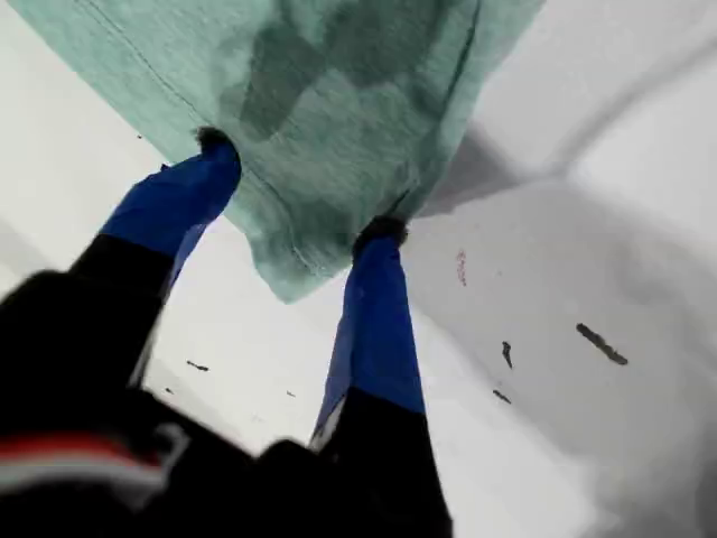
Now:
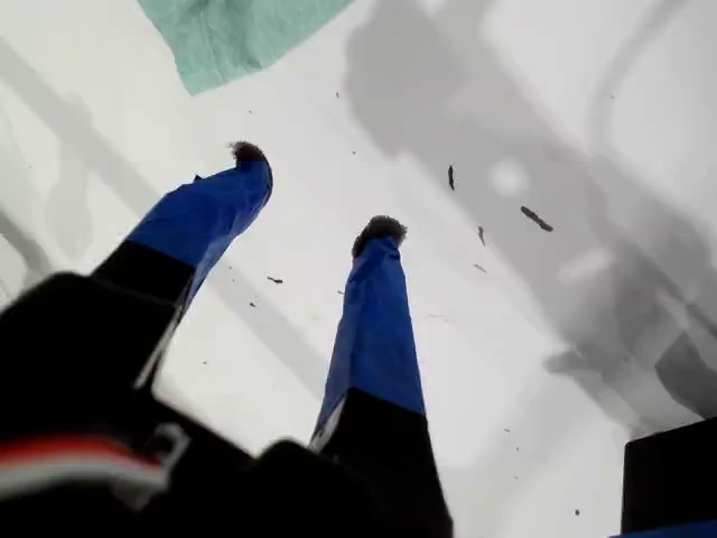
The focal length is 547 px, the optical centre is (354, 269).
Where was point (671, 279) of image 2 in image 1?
out of view
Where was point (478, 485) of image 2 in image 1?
out of view
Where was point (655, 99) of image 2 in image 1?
out of view
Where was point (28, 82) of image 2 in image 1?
out of view
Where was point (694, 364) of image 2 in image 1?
out of view
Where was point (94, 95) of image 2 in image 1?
out of view
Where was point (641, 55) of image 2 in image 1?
out of view
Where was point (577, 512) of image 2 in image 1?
out of view
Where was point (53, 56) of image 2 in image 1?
out of view
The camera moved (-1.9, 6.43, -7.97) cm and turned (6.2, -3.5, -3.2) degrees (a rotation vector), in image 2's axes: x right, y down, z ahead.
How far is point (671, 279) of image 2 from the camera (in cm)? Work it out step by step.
Match in image 1: out of view, so can't triangulate
Estimated depth ~ 20.0 cm
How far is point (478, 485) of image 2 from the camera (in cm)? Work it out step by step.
Match in image 1: out of view, so can't triangulate
Estimated depth ~ 29.9 cm
